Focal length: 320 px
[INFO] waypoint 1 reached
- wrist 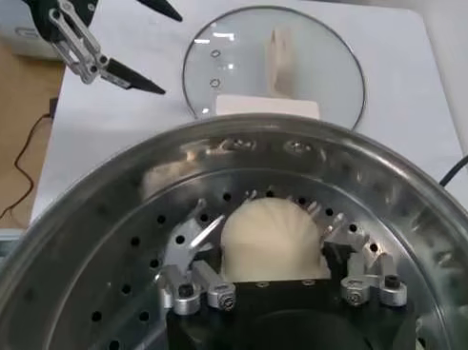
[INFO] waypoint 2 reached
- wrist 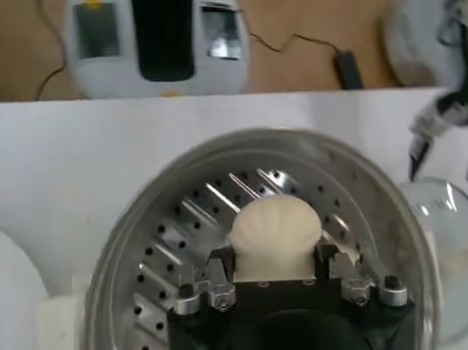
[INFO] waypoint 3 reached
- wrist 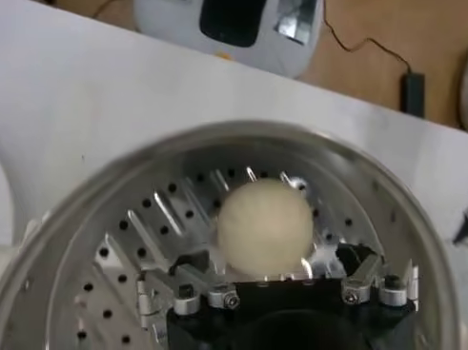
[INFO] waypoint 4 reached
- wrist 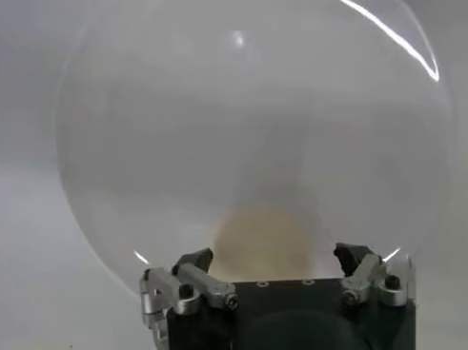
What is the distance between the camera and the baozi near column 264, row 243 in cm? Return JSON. {"answer_cm": 26.4}
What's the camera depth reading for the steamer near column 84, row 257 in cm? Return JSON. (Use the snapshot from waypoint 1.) {"answer_cm": 21.5}
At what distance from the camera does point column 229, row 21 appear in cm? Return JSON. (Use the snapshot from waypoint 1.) {"answer_cm": 50.9}
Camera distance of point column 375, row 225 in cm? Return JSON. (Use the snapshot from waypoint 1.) {"answer_cm": 24.2}
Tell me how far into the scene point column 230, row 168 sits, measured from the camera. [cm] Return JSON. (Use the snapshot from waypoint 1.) {"answer_cm": 25.8}
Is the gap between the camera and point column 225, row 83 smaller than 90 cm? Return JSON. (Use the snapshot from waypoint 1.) {"answer": true}
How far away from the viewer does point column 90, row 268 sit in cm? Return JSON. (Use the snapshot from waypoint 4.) {"answer_cm": 27.2}
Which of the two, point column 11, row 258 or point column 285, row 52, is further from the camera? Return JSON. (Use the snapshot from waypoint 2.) {"answer": "point column 285, row 52"}
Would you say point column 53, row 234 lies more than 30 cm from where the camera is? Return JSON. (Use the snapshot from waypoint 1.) {"answer": false}
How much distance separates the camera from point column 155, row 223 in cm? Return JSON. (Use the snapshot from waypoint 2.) {"answer_cm": 29.7}
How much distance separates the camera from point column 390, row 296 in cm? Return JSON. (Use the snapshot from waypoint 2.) {"answer_cm": 13.7}
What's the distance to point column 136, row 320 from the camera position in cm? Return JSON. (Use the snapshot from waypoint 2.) {"answer_cm": 28.7}
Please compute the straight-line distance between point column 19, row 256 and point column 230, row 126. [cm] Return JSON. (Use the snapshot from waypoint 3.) {"answer_cm": 13.2}
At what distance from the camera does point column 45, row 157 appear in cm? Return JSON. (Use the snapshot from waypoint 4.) {"answer_cm": 27.3}
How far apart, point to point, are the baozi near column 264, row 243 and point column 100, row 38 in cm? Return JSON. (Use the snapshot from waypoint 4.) {"answer_cm": 21.8}
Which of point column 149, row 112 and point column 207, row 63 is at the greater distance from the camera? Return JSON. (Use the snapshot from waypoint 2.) {"answer": "point column 207, row 63"}
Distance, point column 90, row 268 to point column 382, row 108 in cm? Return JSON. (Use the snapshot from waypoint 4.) {"answer_cm": 28.6}
